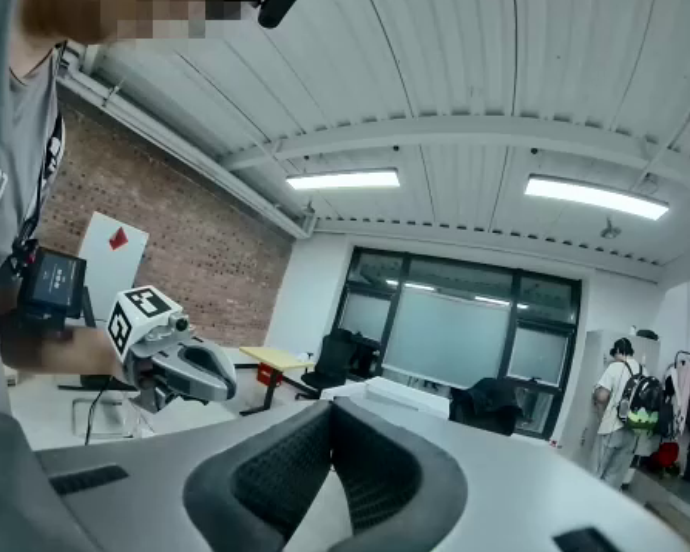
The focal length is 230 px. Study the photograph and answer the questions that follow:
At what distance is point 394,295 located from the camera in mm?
3767

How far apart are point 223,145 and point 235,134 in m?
0.372

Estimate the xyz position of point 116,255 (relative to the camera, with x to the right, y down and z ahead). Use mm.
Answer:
(-1954, -200, 1497)

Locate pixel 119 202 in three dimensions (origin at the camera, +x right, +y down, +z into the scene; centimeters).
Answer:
(-241.5, -82.5, 184.5)

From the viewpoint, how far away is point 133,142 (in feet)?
5.987

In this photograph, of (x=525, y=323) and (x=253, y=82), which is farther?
(x=525, y=323)

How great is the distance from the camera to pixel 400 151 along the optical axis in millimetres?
2110

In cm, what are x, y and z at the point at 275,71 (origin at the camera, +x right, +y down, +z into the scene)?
(-52.0, -161.8, 146.2)

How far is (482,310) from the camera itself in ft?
10.554

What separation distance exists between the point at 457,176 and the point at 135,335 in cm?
267.7

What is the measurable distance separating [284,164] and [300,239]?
1882mm

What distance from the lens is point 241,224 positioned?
3378 millimetres

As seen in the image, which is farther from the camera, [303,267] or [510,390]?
[303,267]

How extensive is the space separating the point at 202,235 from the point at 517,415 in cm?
397.7

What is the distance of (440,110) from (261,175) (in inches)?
99.23

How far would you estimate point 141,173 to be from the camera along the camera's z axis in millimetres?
1993

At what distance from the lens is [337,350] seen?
334.6cm

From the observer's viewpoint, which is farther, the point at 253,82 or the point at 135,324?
the point at 253,82

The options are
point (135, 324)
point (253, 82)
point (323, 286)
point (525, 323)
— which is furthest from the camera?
point (323, 286)

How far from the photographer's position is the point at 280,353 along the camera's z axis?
258.6 cm

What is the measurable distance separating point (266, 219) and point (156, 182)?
72.60 inches

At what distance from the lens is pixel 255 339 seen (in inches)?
156.54

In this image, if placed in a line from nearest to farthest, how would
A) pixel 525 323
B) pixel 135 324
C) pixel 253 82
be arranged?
pixel 135 324 < pixel 253 82 < pixel 525 323
